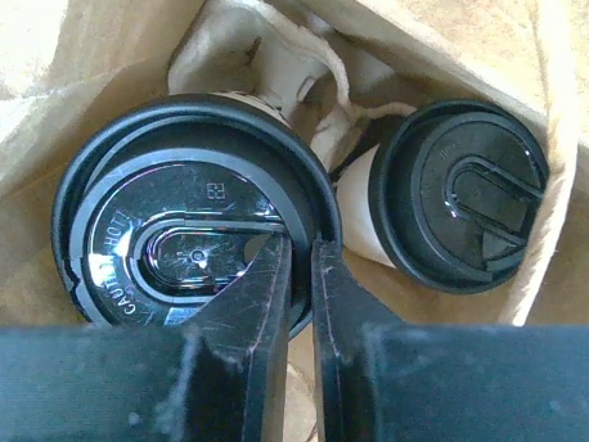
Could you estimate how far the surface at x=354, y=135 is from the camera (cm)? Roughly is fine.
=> I'd say 24 cm.
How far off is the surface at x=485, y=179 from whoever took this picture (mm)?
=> The depth is 204 mm.
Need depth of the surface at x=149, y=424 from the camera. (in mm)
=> Somewhere near 36 mm.
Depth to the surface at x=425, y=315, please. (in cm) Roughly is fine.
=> The depth is 26 cm.
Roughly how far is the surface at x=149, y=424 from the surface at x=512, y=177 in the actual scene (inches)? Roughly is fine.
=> roughly 8 in
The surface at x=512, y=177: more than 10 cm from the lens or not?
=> yes
